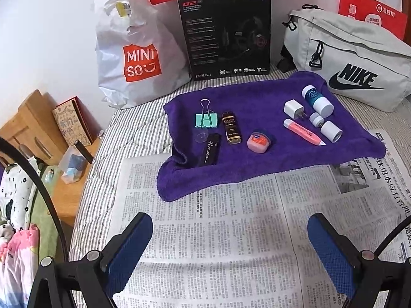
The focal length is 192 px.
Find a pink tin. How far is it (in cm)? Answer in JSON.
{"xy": [258, 141], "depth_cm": 30.3}
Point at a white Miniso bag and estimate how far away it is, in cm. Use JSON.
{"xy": [133, 49], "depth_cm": 32.1}
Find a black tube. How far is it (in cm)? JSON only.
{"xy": [210, 150], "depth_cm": 31.2}
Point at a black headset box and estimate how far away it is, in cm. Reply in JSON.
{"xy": [227, 37], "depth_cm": 39.2}
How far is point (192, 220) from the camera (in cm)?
25.6
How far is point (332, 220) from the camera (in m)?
0.234
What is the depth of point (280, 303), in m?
0.174
